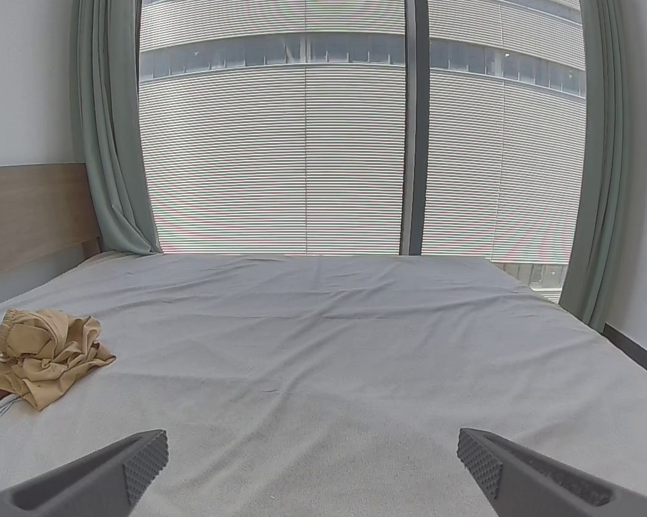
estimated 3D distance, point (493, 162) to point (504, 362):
1.16 m
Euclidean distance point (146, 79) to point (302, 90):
0.80 m
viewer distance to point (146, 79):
1.34 m
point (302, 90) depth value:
1.42 m
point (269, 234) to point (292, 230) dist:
0.12 m
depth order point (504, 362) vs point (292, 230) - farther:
Point (292, 230)
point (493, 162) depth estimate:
1.41 m
